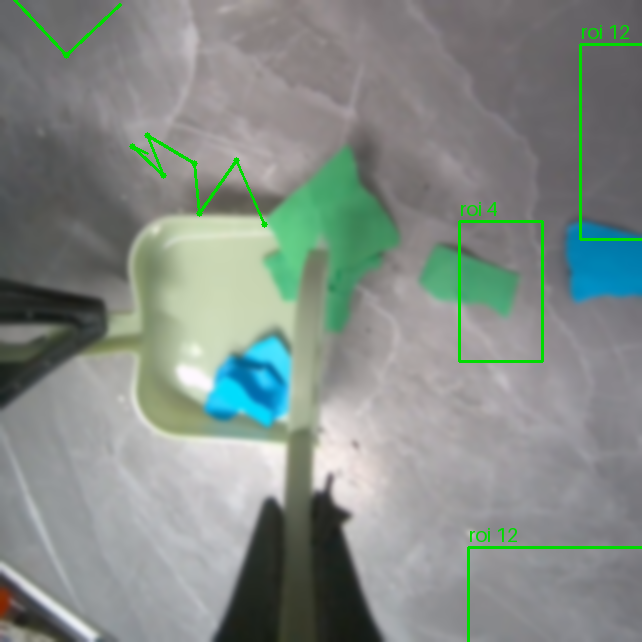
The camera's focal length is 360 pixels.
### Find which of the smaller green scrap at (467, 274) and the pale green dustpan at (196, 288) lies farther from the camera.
The pale green dustpan, it's more distant.

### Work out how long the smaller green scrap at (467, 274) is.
1.9 in.

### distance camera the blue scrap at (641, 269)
It's about 7.0 in away.

